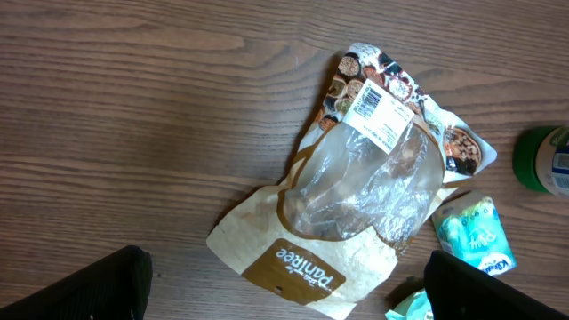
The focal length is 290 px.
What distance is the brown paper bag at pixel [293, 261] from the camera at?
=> I'd estimate 23.1 cm.
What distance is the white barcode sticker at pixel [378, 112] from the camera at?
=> I'd estimate 22.1 cm.
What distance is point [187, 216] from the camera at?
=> I'd estimate 25.9 cm.
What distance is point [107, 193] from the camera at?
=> I'd estimate 25.0 cm.
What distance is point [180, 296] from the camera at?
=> I'd estimate 26.4 cm.
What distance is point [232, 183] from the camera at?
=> I'd estimate 26.0 cm.
